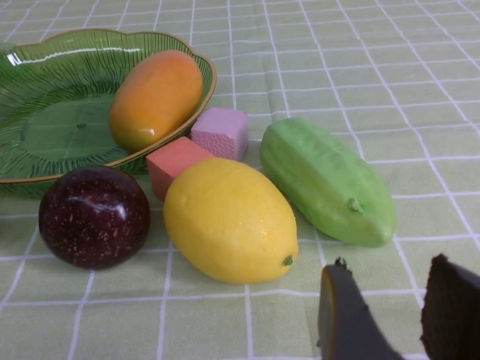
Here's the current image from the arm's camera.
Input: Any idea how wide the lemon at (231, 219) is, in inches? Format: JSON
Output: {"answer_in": 3.5}
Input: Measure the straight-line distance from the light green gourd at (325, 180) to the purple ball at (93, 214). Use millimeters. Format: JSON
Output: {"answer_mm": 146}
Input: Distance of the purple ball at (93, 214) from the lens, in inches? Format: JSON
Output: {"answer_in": 10.6}
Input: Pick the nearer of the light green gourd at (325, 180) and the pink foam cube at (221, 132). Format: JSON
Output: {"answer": "light green gourd"}
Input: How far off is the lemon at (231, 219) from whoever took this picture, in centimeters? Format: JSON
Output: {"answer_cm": 25.4}
